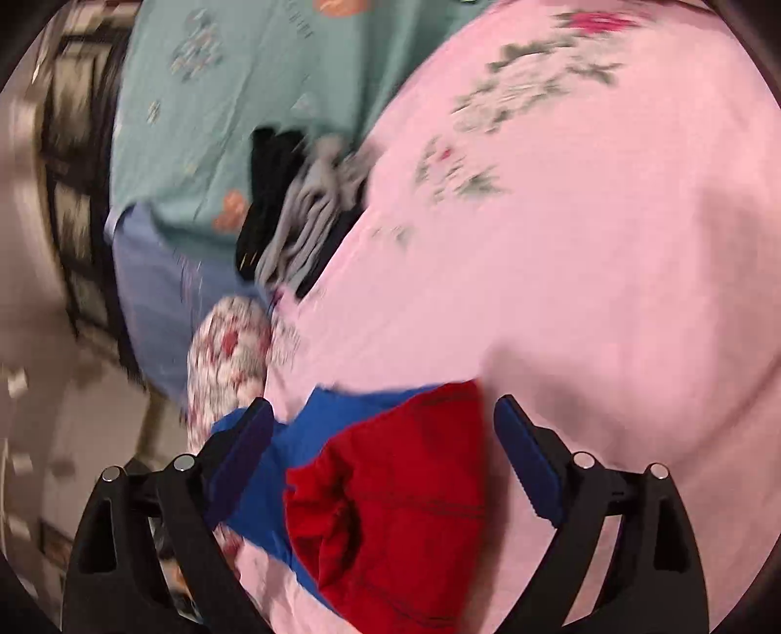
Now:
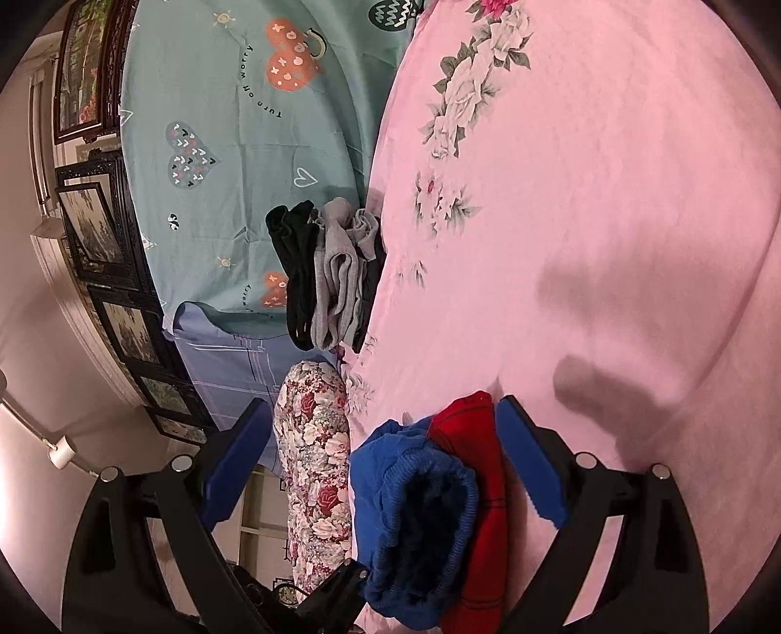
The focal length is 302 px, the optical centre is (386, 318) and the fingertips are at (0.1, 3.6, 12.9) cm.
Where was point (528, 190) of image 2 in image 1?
[578, 193]
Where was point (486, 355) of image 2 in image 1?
[474, 341]
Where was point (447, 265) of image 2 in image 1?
[445, 236]
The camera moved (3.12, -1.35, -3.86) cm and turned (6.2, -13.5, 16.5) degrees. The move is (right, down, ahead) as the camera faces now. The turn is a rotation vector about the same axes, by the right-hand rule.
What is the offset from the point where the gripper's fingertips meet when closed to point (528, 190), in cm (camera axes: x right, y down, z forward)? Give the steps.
Match in image 1: (578, 193)
Lens distortion: too large to triangulate
Depth by eye ≈ 15.9 cm
Right of the camera ≈ 8.8 cm
Down from the camera ≈ -7.9 cm
Offset = (right, down, depth) − fingertips = (8.8, -7.9, 15.9) − (0.1, 3.6, 12.9) = (8.7, -11.5, 3.0) cm
Between the fingers? no
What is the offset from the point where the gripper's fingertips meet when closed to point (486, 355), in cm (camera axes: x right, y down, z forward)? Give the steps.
Match in image 1: (474, 341)
Lens distortion: small
Without the rotation = (474, 341) rotated by (-6.2, 13.5, -16.5) degrees = (567, 338)
Parallax in x = 567 − 486 = 81 px
Pixels from centre = 567 − 386 = 181 px
Depth = (focal length × move right − pixels from centre × move ahead) ÷ parallax = (302 × 3.12 − 181 × (-3.86)) ÷ 81 = (942.24 − (-698.66)) ÷ 81 = 1640.9 ÷ 81 = 20.3 cm
Right of the camera ≈ 7.1 cm
Down from the camera ≈ 2.6 cm
Offset = (right, down, depth) − fingertips = (7.1, 2.6, 20.3) − (0.1, 3.6, 12.9) = (7.0, -1.0, 7.4) cm
Between the fingers? no
